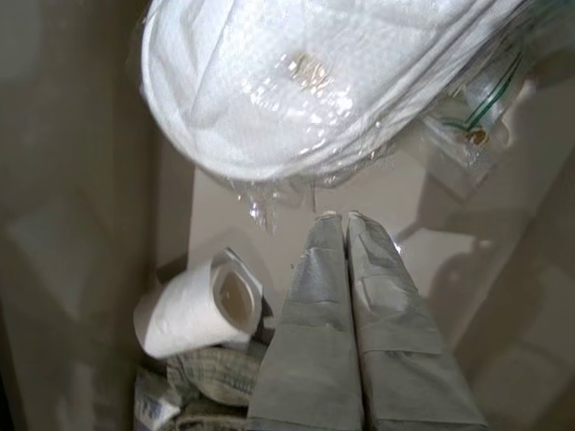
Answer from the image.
Operator: What is the length of the paper roll at its widest or tallest, whichever is longer (m)?
Robot: about 0.12 m
Operator: How broad is the paper roll (m)?
Robot: about 0.06 m
Operator: I'd like the distance from the camera to the paper roll. Answer in m.
Robot: about 0.37 m
